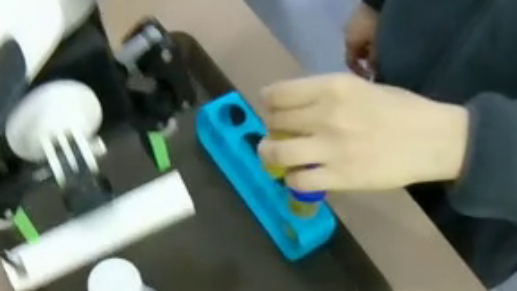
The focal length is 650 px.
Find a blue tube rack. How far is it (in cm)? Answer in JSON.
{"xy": [230, 132], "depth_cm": 60.6}
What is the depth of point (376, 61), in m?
0.764
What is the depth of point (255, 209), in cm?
62.9
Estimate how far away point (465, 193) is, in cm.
45.8
